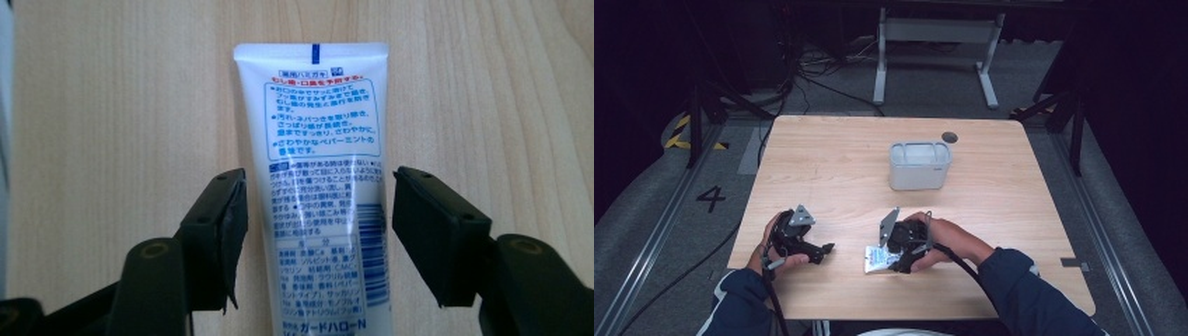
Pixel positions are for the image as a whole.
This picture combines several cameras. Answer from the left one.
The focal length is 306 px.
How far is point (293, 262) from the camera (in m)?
0.105
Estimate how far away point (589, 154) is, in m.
0.134
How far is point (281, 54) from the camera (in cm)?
12.1
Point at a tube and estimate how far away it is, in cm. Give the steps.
Location: (322, 174)
Edge pixels: (260, 190), (384, 188)
Size in the image = √((384 - 260)² + (190 - 188)²) = 124 px
Physical size ≈ 4.1 cm
Depth = focal length · physical size / size in the image = 306 · 4.1 / 124 = 10.1 cm
